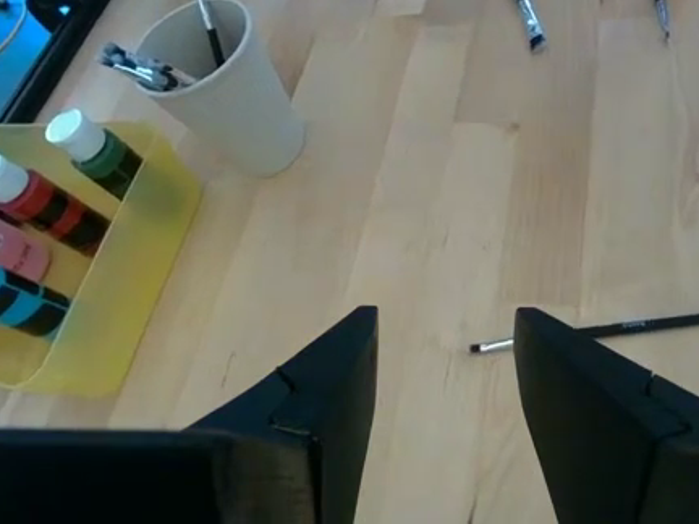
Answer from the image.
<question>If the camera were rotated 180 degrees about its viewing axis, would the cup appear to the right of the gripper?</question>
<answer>yes</answer>
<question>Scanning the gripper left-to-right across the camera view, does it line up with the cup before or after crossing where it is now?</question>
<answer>before</answer>
